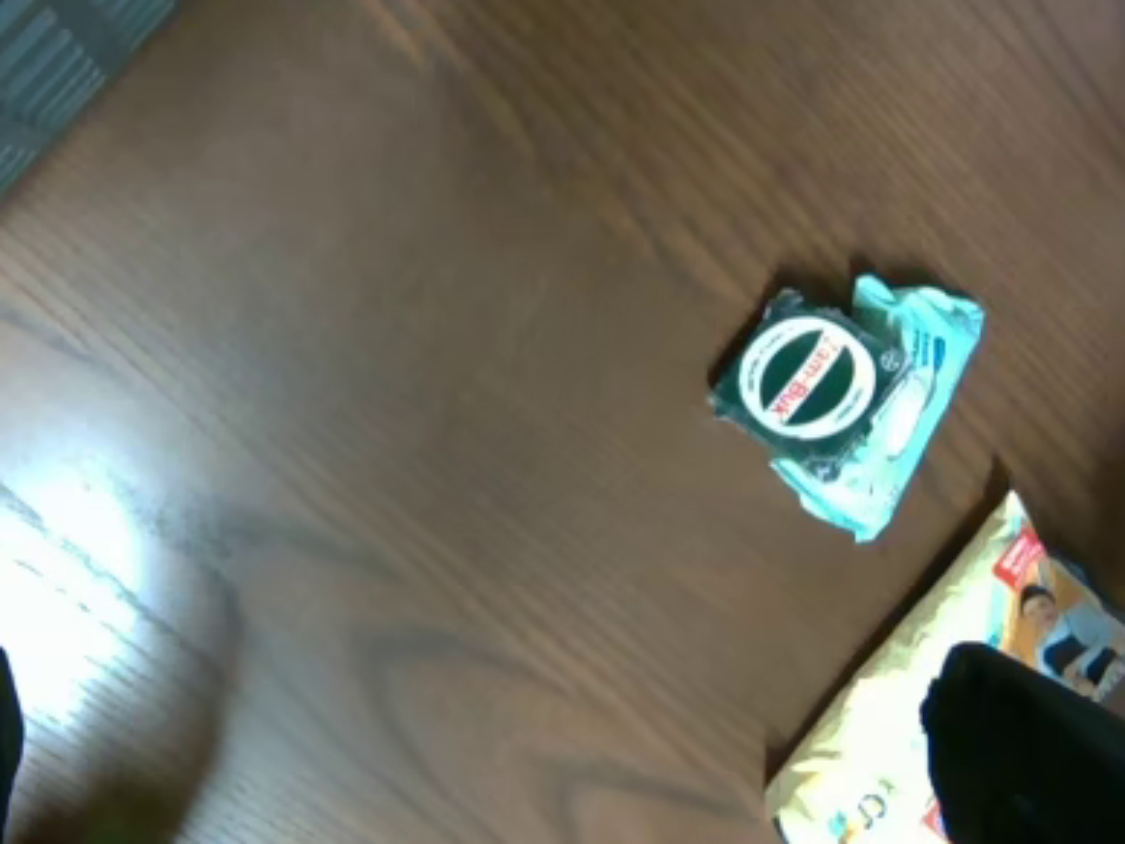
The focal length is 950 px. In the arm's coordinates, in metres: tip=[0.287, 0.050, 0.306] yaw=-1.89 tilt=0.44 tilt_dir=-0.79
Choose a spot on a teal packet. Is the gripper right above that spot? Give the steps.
Teal packet: pixel (859, 378)
Where the gripper would land: (309, 397)
Offset right in the picture ≈ 0.234 m
Offset up in the picture ≈ 0.010 m
Picture right, in the arm's axes = (cos(yaw), sin(yaw)) = (cos(-1.89), sin(-1.89)) = (-0.314, -0.949)
Picture up, in the arm's axes = (-sin(yaw), cos(yaw)) = (0.949, -0.314)
Move = offset right * picture right + offset up * picture up = 0.234 * (-0.314, -0.949) + 0.010 * (0.949, -0.314) = (-0.064, -0.225) m
Goal = tip + move = (0.287, 0.050) + (-0.064, -0.225) = (0.223, -0.175) m
Distance to move = sqrt((-0.064)^2 + (-0.225)^2) = 0.234 m
Lined up (within 0.02 m)? 0.234 >= 0.02, so no
